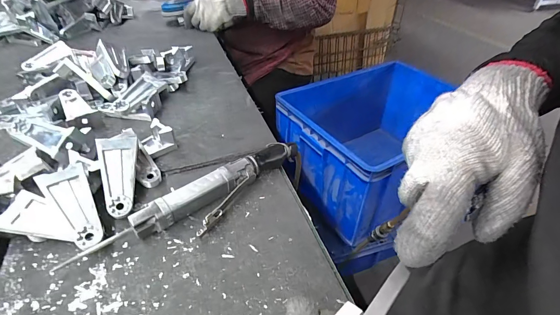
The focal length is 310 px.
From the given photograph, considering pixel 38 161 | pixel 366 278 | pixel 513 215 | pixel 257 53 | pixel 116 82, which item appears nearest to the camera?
pixel 513 215

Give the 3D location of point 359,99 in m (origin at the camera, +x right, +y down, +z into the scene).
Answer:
(0.288, -0.213, 1.120)

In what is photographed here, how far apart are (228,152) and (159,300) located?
7.88 inches

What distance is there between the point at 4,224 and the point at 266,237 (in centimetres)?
25.4

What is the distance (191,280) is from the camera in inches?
11.40

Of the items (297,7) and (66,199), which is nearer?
(66,199)

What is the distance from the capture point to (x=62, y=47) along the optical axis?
0.615 metres

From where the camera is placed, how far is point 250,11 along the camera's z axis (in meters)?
0.790

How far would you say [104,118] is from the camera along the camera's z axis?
0.493 metres

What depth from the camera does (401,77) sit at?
1.111 metres

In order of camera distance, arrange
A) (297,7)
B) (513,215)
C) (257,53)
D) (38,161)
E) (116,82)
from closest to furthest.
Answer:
1. (513,215)
2. (38,161)
3. (116,82)
4. (297,7)
5. (257,53)

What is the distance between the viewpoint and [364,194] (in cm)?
72.3

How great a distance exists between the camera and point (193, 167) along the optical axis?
1.312 feet

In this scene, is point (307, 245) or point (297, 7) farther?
point (297, 7)

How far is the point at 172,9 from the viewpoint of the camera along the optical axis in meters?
0.846

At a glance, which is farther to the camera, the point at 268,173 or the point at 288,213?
the point at 268,173

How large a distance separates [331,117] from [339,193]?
0.402 meters

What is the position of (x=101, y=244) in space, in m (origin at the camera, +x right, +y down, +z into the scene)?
(-0.173, 0.084, 0.299)

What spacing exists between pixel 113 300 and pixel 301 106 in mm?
845

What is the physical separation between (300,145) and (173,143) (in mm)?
526

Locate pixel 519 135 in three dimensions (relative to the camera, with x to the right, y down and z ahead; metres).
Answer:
(0.169, -0.016, 0.218)

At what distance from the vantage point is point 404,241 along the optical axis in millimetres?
191

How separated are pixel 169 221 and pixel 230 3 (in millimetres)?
650
